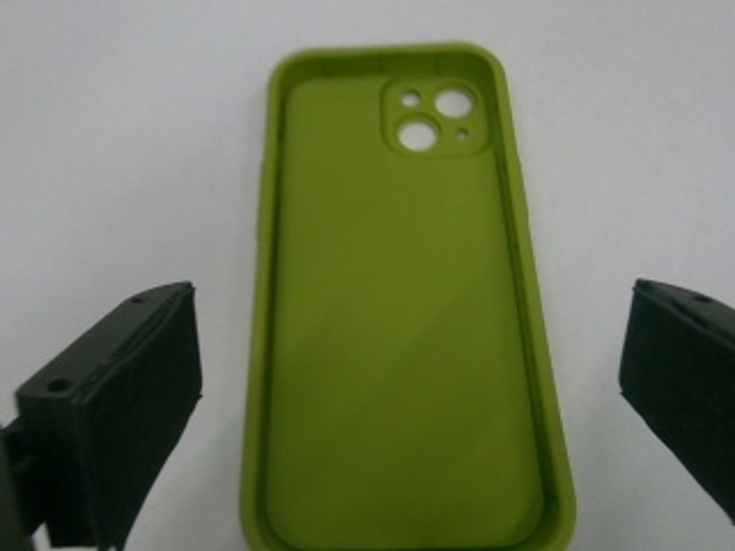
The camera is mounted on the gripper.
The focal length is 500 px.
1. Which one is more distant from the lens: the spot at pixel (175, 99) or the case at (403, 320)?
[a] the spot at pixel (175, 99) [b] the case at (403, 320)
a
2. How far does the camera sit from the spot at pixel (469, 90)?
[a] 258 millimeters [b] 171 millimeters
b
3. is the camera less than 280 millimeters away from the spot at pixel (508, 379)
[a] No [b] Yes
b
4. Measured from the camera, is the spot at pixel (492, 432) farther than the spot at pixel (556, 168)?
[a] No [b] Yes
a
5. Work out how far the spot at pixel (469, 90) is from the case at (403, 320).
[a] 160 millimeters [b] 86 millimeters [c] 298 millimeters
b
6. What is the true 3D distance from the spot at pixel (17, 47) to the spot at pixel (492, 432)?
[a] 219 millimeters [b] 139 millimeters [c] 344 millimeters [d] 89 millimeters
a
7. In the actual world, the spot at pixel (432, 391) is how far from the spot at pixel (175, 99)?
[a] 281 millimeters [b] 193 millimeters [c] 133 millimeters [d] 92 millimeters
c
